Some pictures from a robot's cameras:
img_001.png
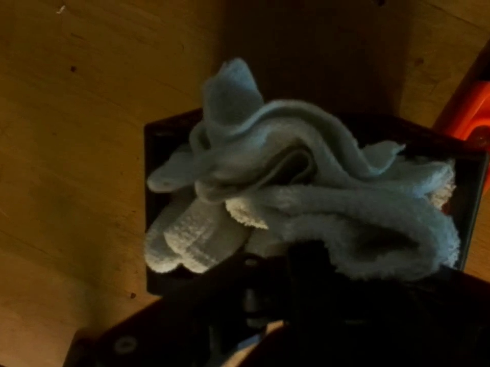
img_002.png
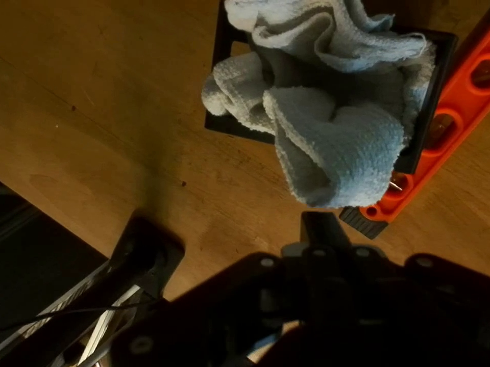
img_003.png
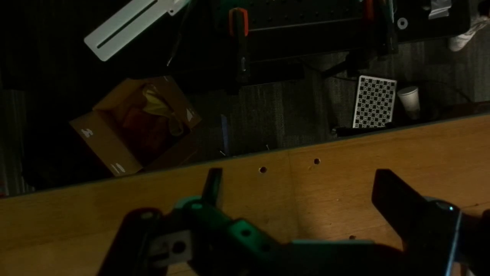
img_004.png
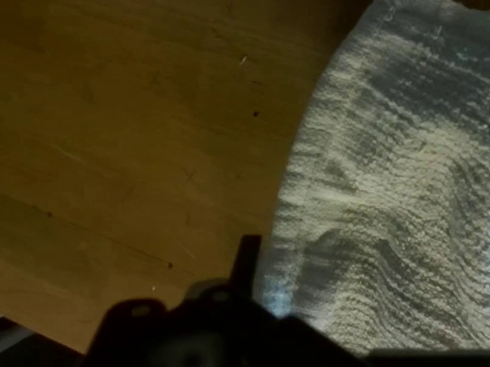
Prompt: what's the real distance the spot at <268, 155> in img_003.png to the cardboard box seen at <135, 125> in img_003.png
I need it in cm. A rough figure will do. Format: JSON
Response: {"estimate_cm": 88}

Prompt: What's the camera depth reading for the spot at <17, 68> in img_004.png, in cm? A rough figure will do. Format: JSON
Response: {"estimate_cm": 43}

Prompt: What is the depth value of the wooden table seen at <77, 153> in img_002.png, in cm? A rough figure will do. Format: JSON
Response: {"estimate_cm": 45}

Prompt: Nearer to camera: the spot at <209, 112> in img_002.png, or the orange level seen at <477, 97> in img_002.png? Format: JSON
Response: {"estimate": "spot at <209, 112> in img_002.png"}

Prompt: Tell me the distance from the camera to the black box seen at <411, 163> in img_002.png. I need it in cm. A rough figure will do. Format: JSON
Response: {"estimate_cm": 22}

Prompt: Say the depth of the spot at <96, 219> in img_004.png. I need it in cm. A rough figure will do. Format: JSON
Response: {"estimate_cm": 45}

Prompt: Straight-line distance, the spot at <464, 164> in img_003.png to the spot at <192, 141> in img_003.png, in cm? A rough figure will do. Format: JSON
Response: {"estimate_cm": 98}

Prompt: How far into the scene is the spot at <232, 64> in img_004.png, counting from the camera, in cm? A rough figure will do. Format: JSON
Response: {"estimate_cm": 36}

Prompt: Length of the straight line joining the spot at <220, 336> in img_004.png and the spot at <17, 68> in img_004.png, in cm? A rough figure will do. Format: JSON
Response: {"estimate_cm": 40}

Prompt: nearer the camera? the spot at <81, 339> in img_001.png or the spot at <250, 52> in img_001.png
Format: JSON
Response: {"estimate": "spot at <250, 52> in img_001.png"}

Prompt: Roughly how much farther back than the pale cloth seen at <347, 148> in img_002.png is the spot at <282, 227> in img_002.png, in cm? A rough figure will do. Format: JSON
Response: {"estimate_cm": 23}

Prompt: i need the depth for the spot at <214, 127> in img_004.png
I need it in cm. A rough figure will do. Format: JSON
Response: {"estimate_cm": 38}

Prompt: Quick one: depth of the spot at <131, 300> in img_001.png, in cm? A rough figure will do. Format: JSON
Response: {"estimate_cm": 34}

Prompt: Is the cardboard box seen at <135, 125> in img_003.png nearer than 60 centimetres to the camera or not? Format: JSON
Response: {"estimate": false}

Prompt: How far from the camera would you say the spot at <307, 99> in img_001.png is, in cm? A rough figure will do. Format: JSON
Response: {"estimate_cm": 27}

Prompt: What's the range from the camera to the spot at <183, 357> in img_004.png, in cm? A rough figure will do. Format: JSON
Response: {"estimate_cm": 11}

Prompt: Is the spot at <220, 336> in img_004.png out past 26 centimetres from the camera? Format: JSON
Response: {"estimate": false}

